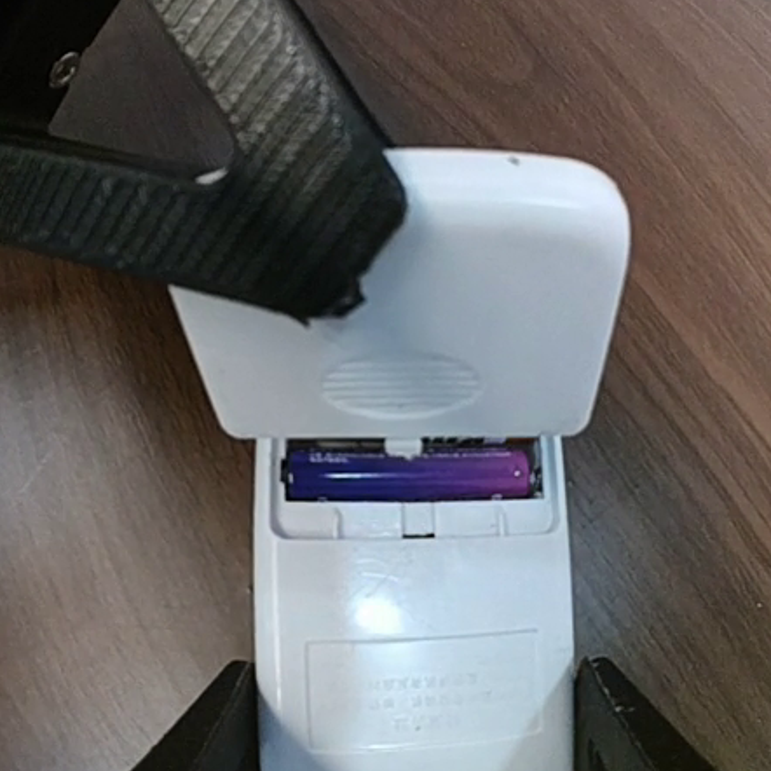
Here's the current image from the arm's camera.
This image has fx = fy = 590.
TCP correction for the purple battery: 0.4 cm to the right / 3.3 cm up
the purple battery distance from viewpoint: 9.8 cm
